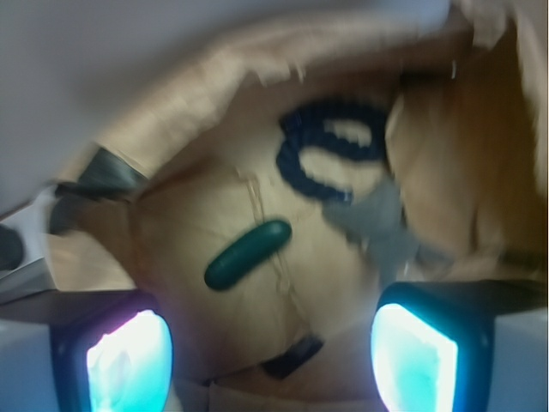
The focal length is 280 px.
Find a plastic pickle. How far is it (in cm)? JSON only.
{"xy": [247, 253], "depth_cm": 19.4}
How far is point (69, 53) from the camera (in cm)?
21.2
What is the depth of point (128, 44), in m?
0.219
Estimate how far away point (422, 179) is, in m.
0.219
